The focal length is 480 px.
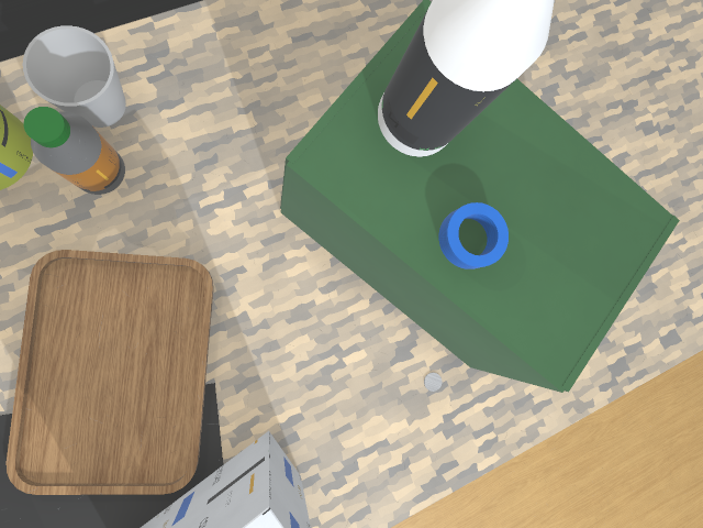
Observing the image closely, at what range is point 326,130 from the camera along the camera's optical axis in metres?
0.373

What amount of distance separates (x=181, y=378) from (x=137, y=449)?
80 mm

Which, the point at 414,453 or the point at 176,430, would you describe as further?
the point at 414,453

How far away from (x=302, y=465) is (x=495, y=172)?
0.361 m

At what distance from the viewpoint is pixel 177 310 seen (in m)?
0.508

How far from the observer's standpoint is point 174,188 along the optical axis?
1.721 ft

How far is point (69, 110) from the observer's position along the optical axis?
1.484 feet

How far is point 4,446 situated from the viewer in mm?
472

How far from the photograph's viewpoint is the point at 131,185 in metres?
0.517

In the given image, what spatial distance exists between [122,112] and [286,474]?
0.408 m

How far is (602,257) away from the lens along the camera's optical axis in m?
0.402

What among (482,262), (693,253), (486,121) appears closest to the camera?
(482,262)

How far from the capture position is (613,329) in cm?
59.7

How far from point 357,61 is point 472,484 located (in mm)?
1321

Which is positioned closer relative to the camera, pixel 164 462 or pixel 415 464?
pixel 164 462

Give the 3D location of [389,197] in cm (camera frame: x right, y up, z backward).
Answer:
(3.0, 5.2, -37.6)

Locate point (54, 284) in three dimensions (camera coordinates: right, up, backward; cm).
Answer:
(-30.3, -2.1, -49.1)
